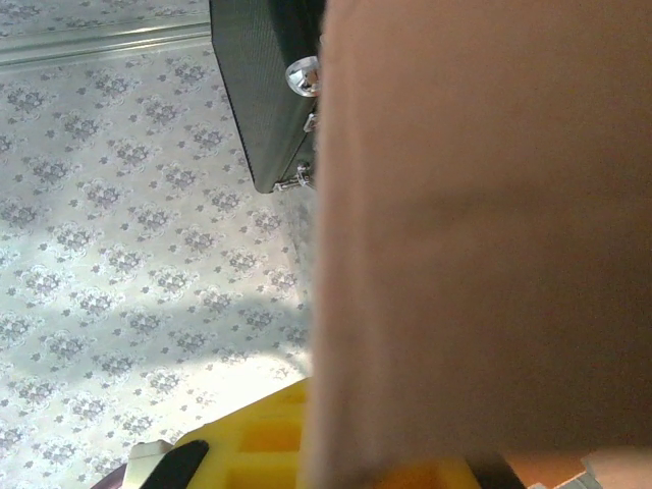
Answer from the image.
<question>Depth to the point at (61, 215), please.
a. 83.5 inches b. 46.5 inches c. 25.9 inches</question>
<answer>c. 25.9 inches</answer>
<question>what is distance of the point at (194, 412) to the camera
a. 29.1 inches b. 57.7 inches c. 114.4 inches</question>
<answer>a. 29.1 inches</answer>
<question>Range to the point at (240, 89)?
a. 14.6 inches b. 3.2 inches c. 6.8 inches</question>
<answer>a. 14.6 inches</answer>
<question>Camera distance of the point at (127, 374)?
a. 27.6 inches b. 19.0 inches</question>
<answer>a. 27.6 inches</answer>
